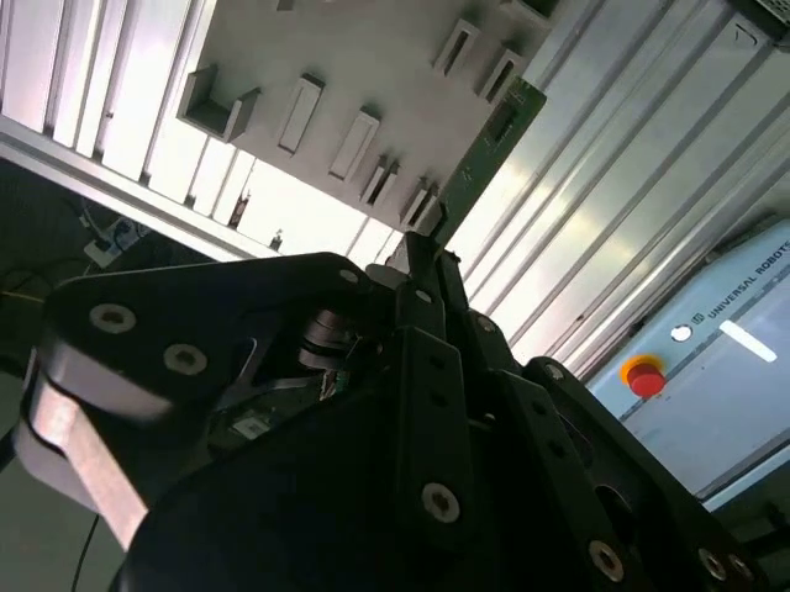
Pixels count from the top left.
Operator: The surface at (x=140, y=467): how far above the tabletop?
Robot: 342 millimetres
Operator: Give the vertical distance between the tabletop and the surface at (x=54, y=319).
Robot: 329 millimetres
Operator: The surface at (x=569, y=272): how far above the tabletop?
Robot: 0 millimetres
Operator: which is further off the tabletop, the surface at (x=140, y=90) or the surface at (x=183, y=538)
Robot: the surface at (x=183, y=538)
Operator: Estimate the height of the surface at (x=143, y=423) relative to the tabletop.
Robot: 336 millimetres
